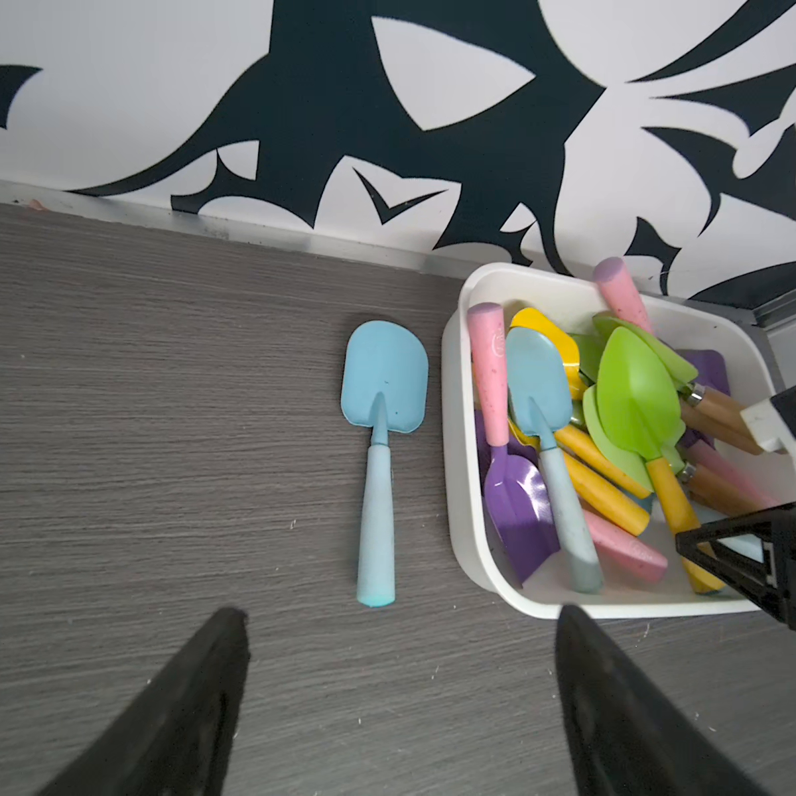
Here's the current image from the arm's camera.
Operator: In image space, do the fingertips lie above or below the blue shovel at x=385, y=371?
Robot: below
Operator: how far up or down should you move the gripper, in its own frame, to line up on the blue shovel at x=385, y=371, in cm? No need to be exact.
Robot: down by 7
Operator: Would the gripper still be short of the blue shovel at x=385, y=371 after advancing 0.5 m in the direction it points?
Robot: no
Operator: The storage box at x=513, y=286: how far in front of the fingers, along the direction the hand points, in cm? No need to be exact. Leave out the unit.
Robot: 31
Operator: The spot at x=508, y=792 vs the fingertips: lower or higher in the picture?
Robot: lower
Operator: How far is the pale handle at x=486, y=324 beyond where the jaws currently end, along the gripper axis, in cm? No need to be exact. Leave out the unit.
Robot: 24
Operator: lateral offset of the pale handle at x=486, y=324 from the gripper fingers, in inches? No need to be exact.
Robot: right by 3
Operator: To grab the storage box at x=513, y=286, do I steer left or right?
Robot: right
